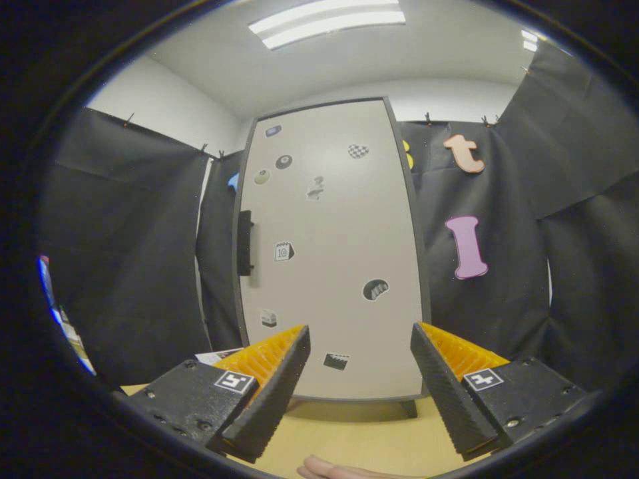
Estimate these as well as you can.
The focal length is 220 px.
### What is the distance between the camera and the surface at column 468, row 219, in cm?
Estimated at 66.3 centimeters.

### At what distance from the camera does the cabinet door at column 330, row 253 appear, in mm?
Maybe 247 millimeters.

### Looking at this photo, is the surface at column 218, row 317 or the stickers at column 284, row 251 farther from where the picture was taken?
My answer is the surface at column 218, row 317.

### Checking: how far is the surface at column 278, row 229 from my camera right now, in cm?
27.3 centimeters or so.

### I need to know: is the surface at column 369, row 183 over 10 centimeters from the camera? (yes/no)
Yes

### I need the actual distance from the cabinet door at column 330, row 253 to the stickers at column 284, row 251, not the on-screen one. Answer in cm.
Around 5.8 centimeters.

